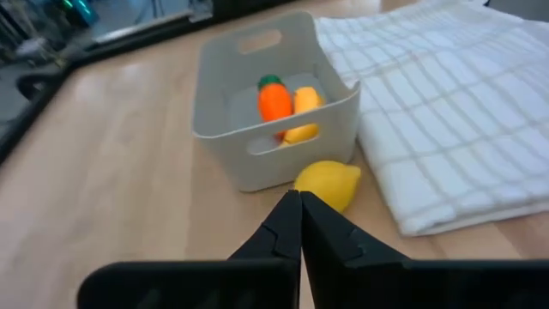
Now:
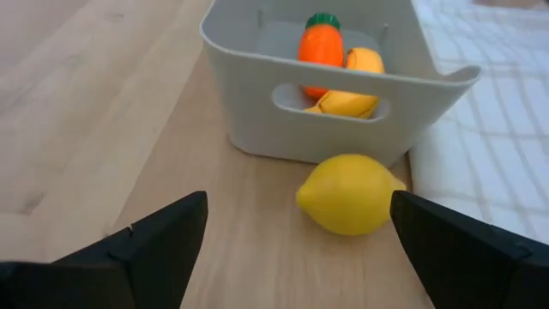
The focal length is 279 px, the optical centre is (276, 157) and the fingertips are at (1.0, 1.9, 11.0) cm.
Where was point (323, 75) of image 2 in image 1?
[273, 126]
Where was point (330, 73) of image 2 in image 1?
[277, 123]
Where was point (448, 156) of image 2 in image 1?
[382, 135]
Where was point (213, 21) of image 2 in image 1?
[197, 121]
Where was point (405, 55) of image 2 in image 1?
[331, 81]
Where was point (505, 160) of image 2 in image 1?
[425, 121]
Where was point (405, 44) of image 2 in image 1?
[328, 73]
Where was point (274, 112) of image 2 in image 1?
[255, 159]
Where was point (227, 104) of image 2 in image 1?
[225, 166]
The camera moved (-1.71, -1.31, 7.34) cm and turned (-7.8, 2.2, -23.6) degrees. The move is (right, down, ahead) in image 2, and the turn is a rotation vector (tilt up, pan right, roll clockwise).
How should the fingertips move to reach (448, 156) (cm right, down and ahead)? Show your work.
Same point in image 1: (382, 135)
Lens distortion: small
Corrected for the turn = (382, 135) rotated by (7.8, -2.2, 23.6) degrees = (379, 140)
Parallax in x = 379 - 448 = -69 px
Pixels from centre = 379 - 276 = 103 px
Depth = (focal length * move right - pixels from centre * move ahead) / parallax = (279 * (-1.71) - 103 * 7.34) / (-69) = (-477.09 - 756.02) / (-69) = -1233.11 / (-69) = 17.9 cm
Right of the camera = (x - centre x) * depth / focal length = (448 - 276) * 17.9 / 279 = 11.0 cm
Down from the camera = (y - centre y) * depth / focal length = (156 - 157) * 17.9 / 279 = -0.1 cm
From the fingertips = (right, down, depth) - fingertips = (11.0, -0.1, 17.9) - (1.0, 1.9, 11.0) = (10.0, -2.0, 6.9) cm
Is that point where the fingertips would close? no
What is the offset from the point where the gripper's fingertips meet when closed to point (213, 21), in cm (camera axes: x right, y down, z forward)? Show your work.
Same point in image 1: (197, 121)
Lens distortion: small
Corrected for the turn = (197, 121) rotated by (7.8, -2.2, 23.6) degrees = (213, 49)
Parallax in y = 49 - 21 = 28 px
Pixels from centre = 49 - 157 = -108 px
Depth = (focal length * move down - pixels from centre * move ahead) / parallax = (279 * (-1.31) - (-108) * 7.34) / 28 = (-365.49 - (-792.72)) / 28 = 427.23 / 28 = 15.3 cm
Right of the camera = (x - centre x) * depth / focal length = (213 - 276) * 15.3 / 279 = -3.5 cm
Down from the camera = (y - centre y) * depth / focal length = (21 - 157) * 15.3 / 279 = -7.5 cm
From the fingertips = (right, down, depth) - fingertips = (-3.5, -7.5, 15.3) - (1.0, 1.9, 11.0) = (-4.5, -9.4, 4.3) cm
Is that point where the fingertips would close? no
